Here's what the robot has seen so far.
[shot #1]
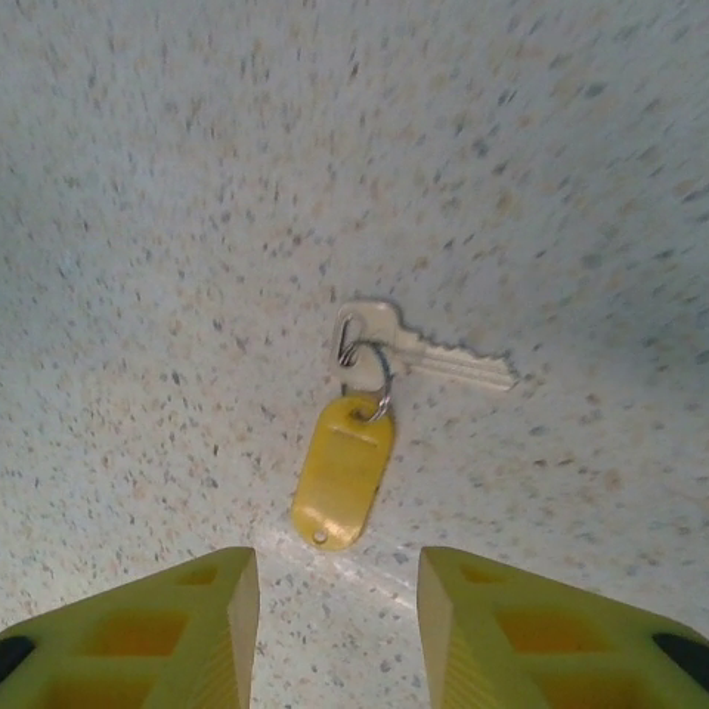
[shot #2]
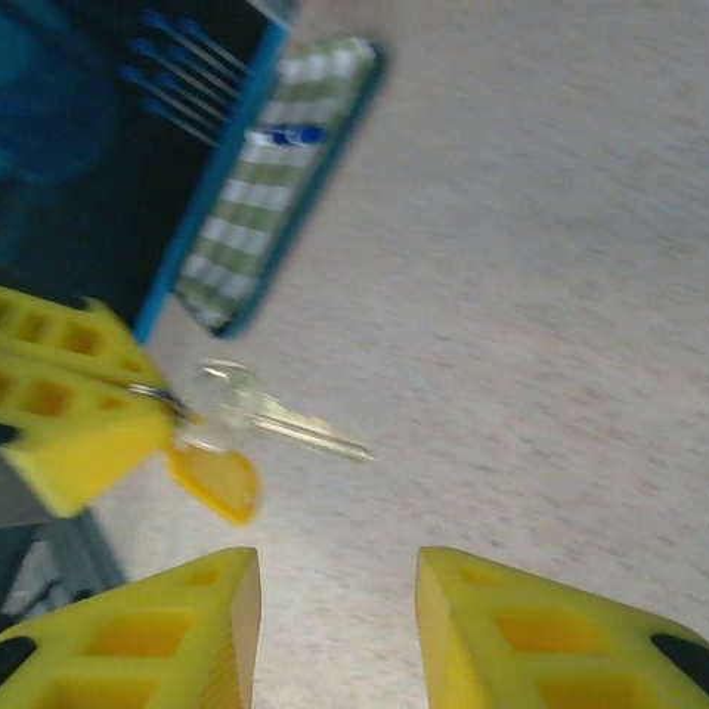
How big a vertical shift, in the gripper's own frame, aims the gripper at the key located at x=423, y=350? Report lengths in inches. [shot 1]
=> Up: 0.2 inches.
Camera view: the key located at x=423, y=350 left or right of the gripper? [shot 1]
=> Right.
